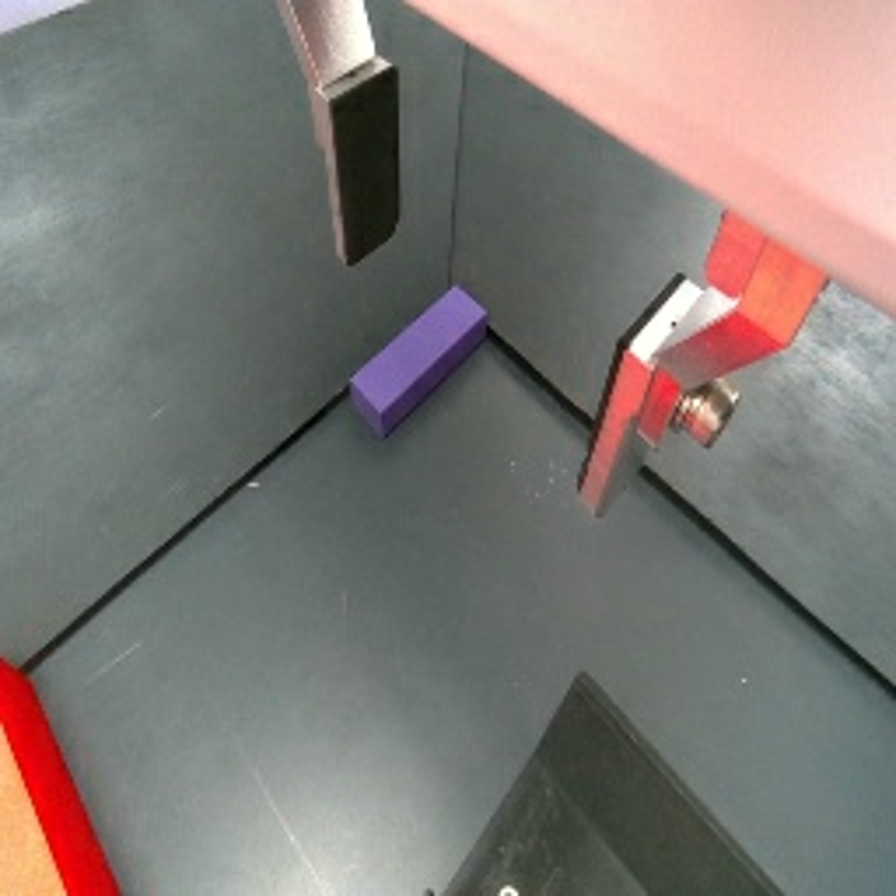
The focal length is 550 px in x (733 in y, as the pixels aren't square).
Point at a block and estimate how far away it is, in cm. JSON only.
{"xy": [442, 337], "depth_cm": 37.6}
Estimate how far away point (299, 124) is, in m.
0.347
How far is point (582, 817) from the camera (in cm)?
25.2
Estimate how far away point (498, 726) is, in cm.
27.8
